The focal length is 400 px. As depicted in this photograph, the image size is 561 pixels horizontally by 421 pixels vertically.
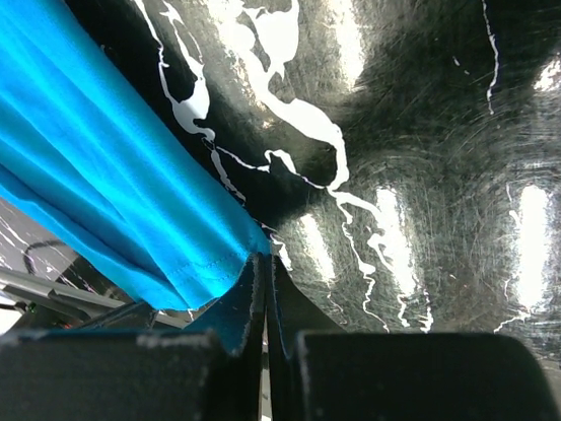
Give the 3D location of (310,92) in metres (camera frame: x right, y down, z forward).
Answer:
(0.009, -0.034, 0.117)

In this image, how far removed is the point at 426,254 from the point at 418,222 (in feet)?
0.052

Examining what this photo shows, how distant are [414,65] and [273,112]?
46mm

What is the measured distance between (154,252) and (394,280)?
0.117 m

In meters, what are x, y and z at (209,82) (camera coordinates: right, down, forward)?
(-0.023, -0.042, 0.130)

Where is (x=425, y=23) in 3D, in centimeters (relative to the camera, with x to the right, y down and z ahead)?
(3.3, -4.2, 9.1)

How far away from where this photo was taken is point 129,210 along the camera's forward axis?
18.7cm

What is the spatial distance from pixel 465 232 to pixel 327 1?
8.2 centimetres

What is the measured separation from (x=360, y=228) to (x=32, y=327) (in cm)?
48.2

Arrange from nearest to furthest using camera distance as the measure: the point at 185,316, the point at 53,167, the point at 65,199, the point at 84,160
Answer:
1. the point at 84,160
2. the point at 53,167
3. the point at 65,199
4. the point at 185,316

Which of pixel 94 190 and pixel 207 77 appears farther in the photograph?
pixel 94 190

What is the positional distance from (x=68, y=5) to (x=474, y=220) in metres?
0.151

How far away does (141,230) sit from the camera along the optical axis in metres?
0.193

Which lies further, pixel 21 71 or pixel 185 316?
pixel 185 316

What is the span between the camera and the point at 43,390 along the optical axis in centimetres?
3.1

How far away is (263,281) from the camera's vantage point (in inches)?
4.46

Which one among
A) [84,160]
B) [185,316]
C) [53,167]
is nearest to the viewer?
[84,160]

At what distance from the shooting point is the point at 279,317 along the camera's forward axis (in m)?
0.087

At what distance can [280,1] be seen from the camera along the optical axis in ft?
0.331

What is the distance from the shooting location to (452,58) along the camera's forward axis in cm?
9.3

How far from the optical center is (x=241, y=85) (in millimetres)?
125

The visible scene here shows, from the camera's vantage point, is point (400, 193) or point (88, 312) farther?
point (88, 312)

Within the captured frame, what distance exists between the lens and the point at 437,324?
0.170m
